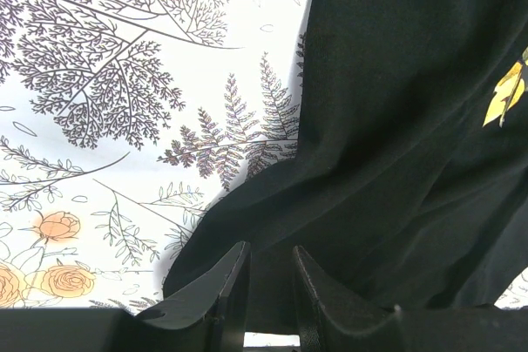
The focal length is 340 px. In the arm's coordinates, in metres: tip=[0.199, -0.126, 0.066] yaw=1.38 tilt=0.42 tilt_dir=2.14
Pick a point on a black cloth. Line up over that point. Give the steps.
Black cloth: pixel (423, 207)
Where the gripper would land: (243, 198)
Gap right in the picture ≈ 0.117 m
Gap up in the picture ≈ -0.025 m
Picture right, in the arm's axes = (cos(yaw), sin(yaw)) = (cos(1.38), sin(1.38)) = (0.190, 0.982)
Picture up, in the arm's axes = (-sin(yaw), cos(yaw)) = (-0.982, 0.190)
Move = gap right * picture right + gap up * picture up = 0.117 * (0.190, 0.982) + (-0.025) * (-0.982, 0.190) = (0.047, 0.110) m
Target = tip + move = (0.199, -0.126) + (0.047, 0.110) = (0.246, -0.016) m
Distance to move = sqrt(0.047^2 + 0.110^2) = 0.120 m
Already lined up (within 0.02 m)? 0.120 >= 0.02, so no
